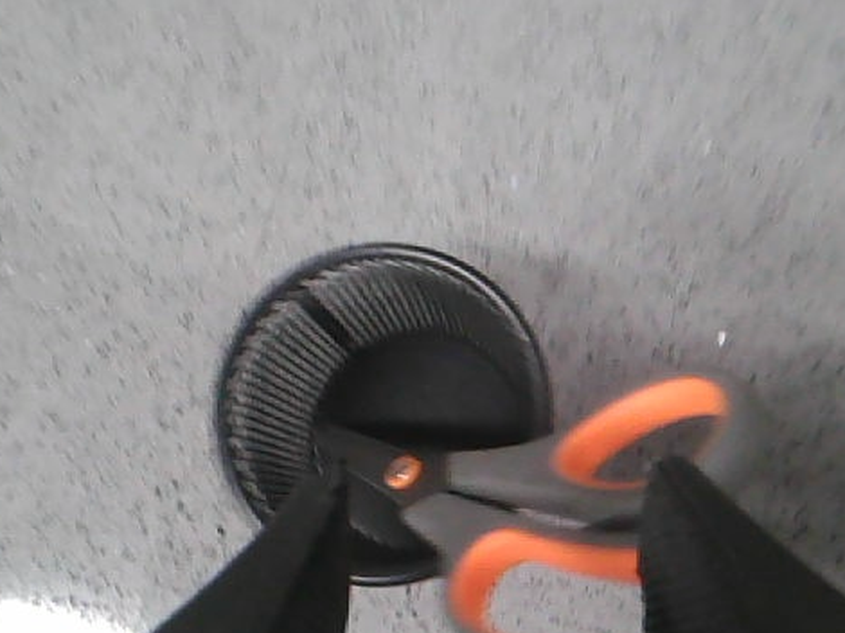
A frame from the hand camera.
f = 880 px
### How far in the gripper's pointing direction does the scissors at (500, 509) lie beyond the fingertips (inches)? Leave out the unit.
2.6

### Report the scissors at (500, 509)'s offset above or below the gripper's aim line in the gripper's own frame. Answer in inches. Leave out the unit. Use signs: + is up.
-1.7

